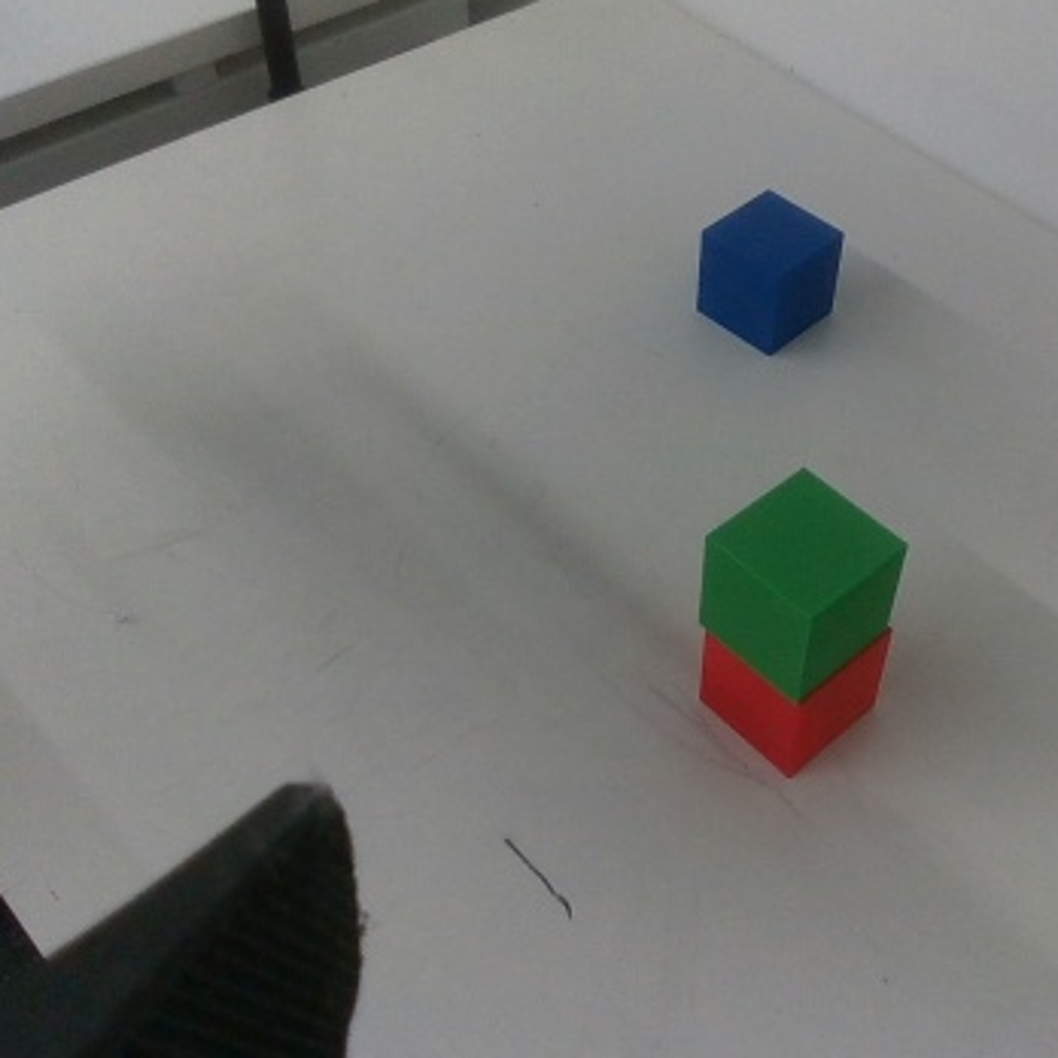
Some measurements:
Ignore everything else; how wide is the blue cube? Answer: roughly 7.8 centimetres
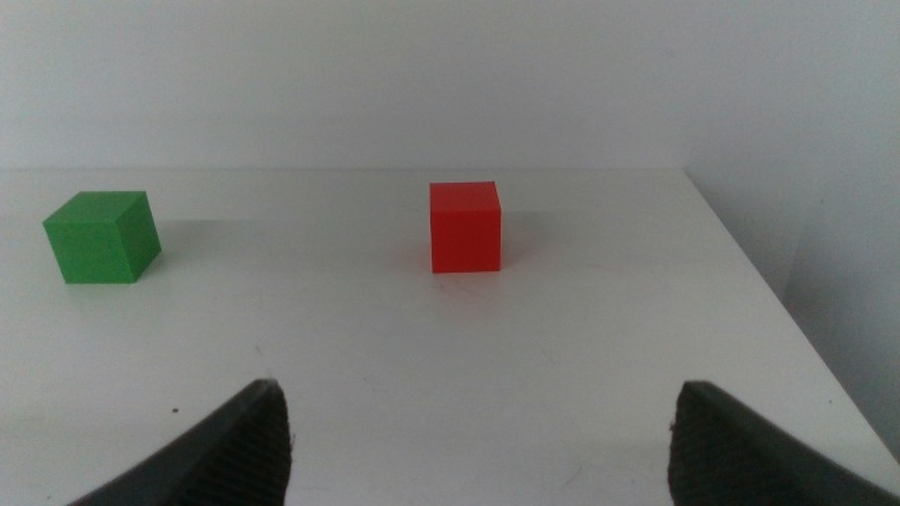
Ignore everything else; how wide is the red cube at 467,224? Answer: roughly 4.9 centimetres
